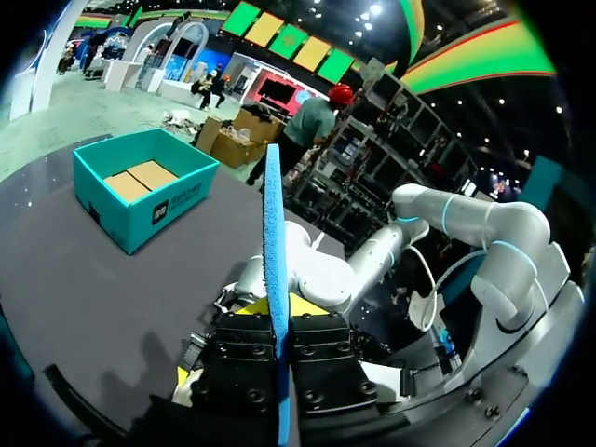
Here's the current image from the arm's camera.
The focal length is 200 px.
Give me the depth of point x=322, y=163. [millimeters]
2188 millimeters
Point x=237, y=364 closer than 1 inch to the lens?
no
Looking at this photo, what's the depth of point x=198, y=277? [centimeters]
41.3 centimeters
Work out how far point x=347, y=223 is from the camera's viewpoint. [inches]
97.3 inches
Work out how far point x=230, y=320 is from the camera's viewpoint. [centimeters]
8.3 centimeters
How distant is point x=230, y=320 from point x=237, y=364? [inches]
1.0 inches
